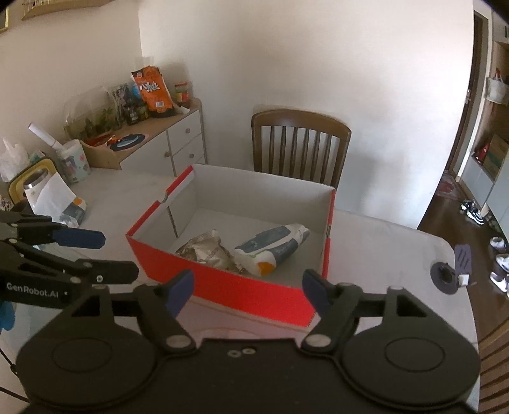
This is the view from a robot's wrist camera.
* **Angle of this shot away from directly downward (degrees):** 50°
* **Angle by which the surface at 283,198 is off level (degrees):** 88°
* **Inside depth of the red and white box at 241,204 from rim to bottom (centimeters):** 10.7 cm
